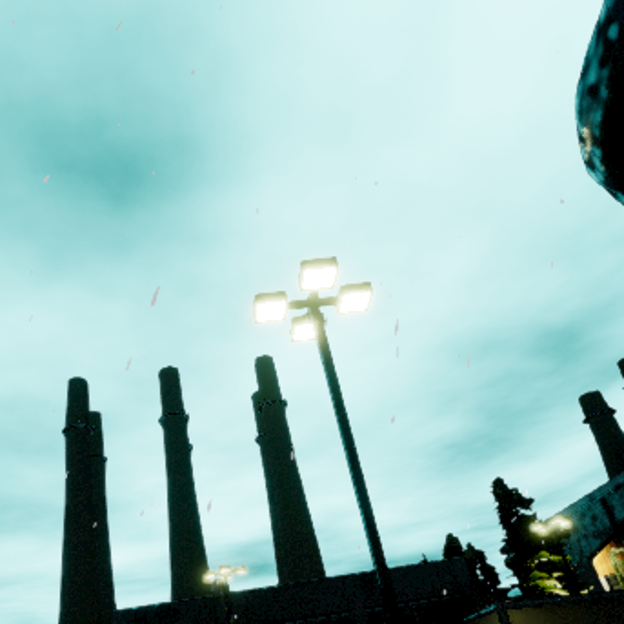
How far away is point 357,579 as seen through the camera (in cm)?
3923

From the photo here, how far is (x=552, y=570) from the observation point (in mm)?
36487

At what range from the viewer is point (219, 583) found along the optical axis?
3701cm

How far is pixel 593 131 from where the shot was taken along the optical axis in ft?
17.3

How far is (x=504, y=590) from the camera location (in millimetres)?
66564
